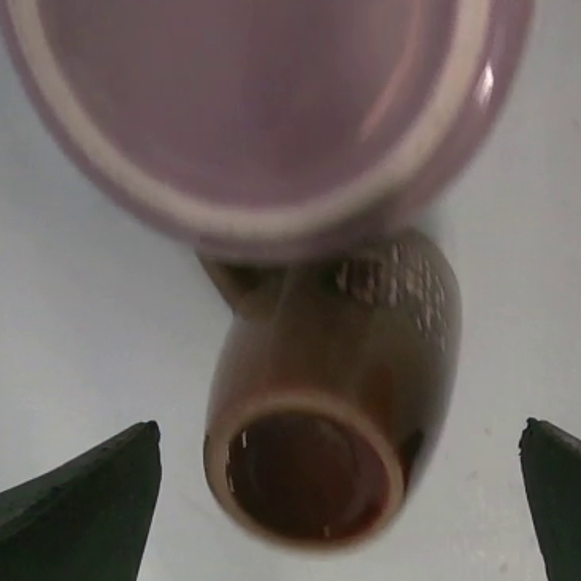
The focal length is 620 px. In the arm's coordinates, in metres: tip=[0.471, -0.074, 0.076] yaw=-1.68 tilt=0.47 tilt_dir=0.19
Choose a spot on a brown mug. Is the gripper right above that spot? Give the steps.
Brown mug: at (343, 351)
Where the gripper would land: (338, 427)
Gap right in the image ~ 0.003 m
Gap up in the image ~ 0.026 m
Image right, in the arm's axes = (cos(yaw), sin(yaw)) = (cos(-1.68), sin(-1.68)) = (-0.109, -0.994)
Image up, in the arm's axes = (-sin(yaw), cos(yaw)) = (0.994, -0.109)
Move = gap right * image right + gap up * image up = 0.003 * (-0.109, -0.994) + 0.026 * (0.994, -0.109) = (0.026, -0.006) m
Goal = tip + move = (0.471, -0.074) + (0.026, -0.006) = (0.497, -0.080) m
Length of the move = sqrt(0.026**2 + (-0.006)**2) = 0.027 m
Lined up (within 0.02 m)? 0.027 >= 0.02, so no
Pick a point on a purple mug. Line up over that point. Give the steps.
Purple mug: at (248, 89)
Where the gripper would land: (338, 427)
Gap right in the image ~ -0.008 m
Gap up in the image ~ 0.077 m
Image right, in the arm's axes = (cos(yaw), sin(yaw)) = (cos(-1.68), sin(-1.68)) = (-0.109, -0.994)
Image up, in the arm's axes = (-sin(yaw), cos(yaw)) = (0.994, -0.109)
Move = gap right * image right + gap up * image up = -0.008 * (-0.109, -0.994) + 0.077 * (0.994, -0.109) = (0.077, 0.000) m
Goal = tip + move = (0.471, -0.074) + (0.077, 0.000) = (0.548, -0.074) m
Length of the move = sqrt(0.077**2 + 0.000**2) = 0.077 m
Lined up before moving (within 0.02 m)? 0.077 >= 0.02, so no
